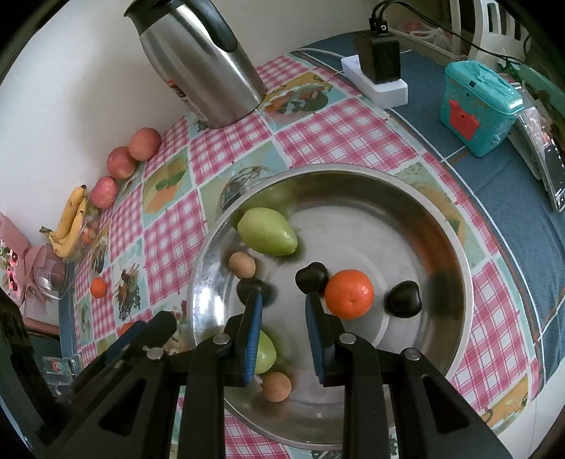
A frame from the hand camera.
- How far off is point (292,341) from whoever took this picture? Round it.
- Approximately 0.17 meters.
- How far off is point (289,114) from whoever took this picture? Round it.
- Approximately 0.25 meters.
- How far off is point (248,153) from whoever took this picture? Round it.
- Approximately 0.25 meters.
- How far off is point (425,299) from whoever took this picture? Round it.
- Approximately 0.13 meters.
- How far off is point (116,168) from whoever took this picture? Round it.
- Approximately 0.34 meters.
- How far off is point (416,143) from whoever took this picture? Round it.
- Approximately 0.18 meters.
